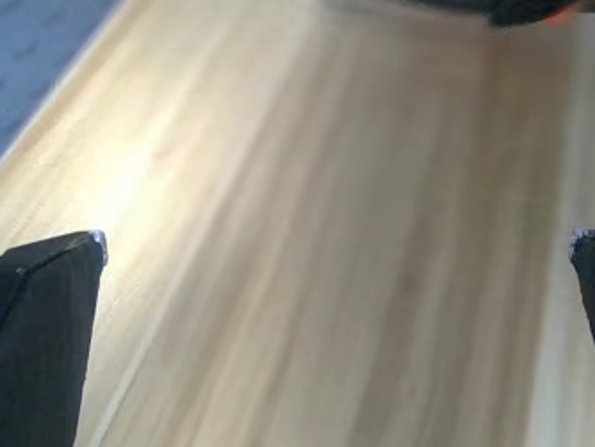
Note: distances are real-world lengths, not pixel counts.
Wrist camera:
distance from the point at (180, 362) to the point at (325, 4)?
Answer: 8.1 inches
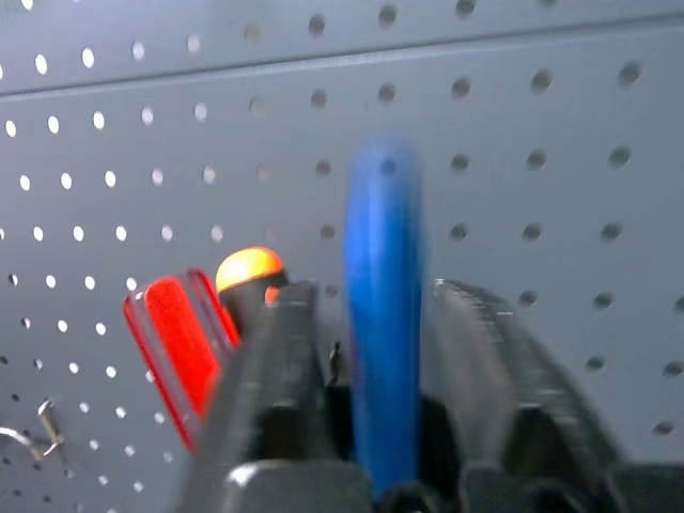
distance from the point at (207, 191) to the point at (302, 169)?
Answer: 1.8 inches
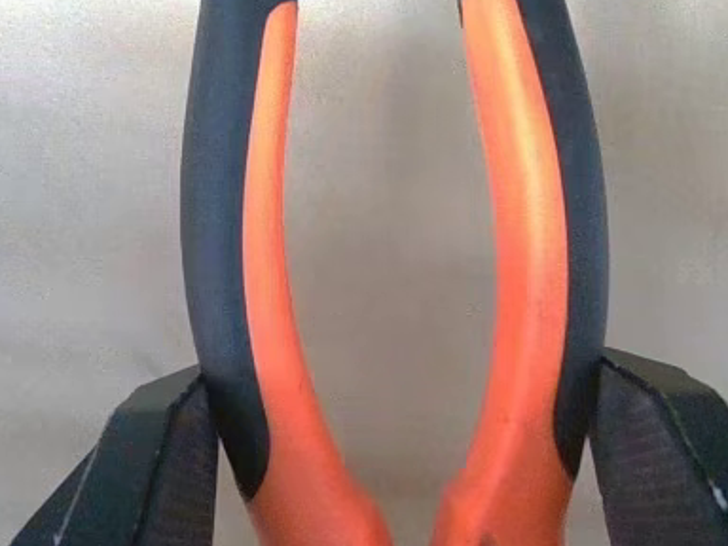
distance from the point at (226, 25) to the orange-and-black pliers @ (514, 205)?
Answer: 1.6 inches
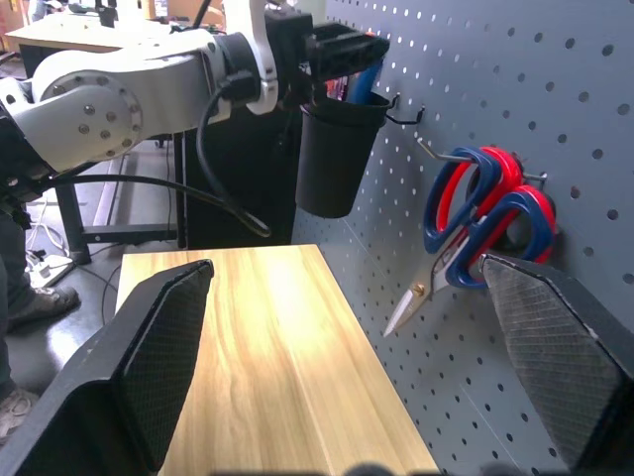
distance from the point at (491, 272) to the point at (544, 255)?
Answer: 6.3 inches
